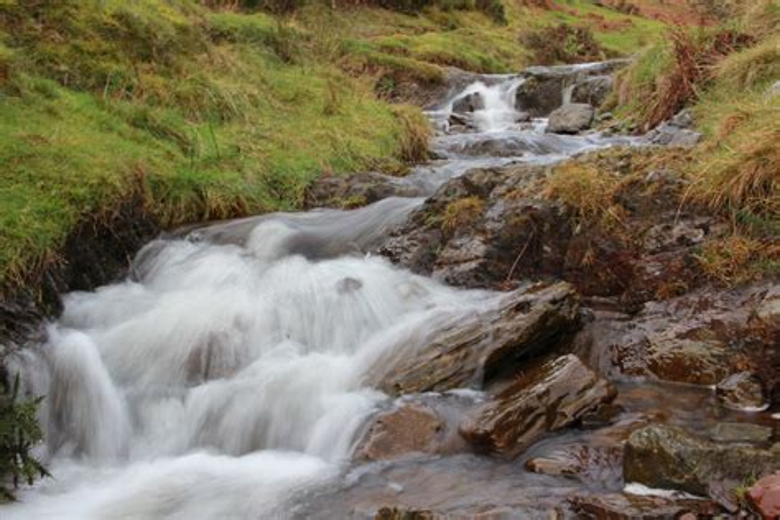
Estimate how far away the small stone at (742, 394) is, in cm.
451.6
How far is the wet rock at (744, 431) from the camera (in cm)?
401.6
